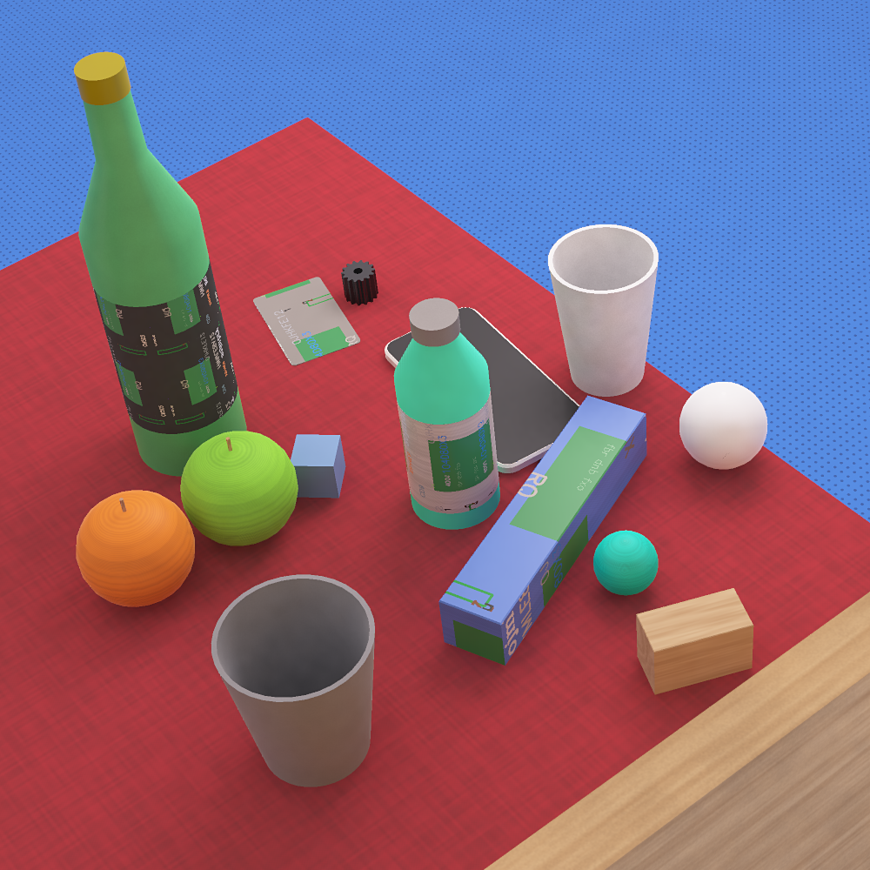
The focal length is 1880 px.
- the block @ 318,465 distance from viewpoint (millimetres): 1228
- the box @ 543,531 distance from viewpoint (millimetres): 1155
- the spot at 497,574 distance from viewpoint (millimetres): 1133
